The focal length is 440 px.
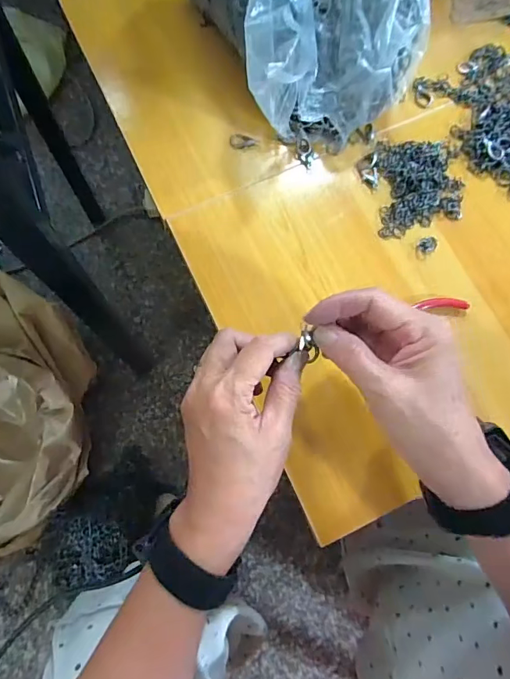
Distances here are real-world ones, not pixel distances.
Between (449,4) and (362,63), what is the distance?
0.211 metres

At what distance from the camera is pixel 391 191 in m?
0.404

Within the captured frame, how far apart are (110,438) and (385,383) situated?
653 millimetres

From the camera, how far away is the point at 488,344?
0.375 metres

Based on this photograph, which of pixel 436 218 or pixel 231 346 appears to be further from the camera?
pixel 436 218

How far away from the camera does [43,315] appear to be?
0.748 meters

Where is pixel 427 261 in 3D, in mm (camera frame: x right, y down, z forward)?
(148, -69, 391)

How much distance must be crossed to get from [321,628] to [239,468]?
0.665 m

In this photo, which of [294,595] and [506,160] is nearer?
[506,160]

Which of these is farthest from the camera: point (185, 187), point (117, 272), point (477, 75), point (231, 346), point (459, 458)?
point (117, 272)

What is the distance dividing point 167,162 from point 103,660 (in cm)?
38.5

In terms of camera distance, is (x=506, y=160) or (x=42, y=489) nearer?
(x=506, y=160)

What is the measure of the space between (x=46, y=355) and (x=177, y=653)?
604 mm

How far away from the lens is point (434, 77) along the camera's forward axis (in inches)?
17.51

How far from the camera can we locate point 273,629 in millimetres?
755

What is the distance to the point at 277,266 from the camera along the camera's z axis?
0.380m

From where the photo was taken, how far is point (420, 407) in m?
0.252

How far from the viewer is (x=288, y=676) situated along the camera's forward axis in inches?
29.13

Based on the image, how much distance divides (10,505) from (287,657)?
536mm

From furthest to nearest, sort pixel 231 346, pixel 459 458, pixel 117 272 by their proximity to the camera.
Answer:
pixel 117 272
pixel 231 346
pixel 459 458

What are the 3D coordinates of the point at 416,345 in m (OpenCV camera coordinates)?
(0.093, 0.003, 0.262)

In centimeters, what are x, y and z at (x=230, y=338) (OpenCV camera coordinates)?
(-1.7, -0.1, 28.8)

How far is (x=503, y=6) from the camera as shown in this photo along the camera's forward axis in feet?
1.570
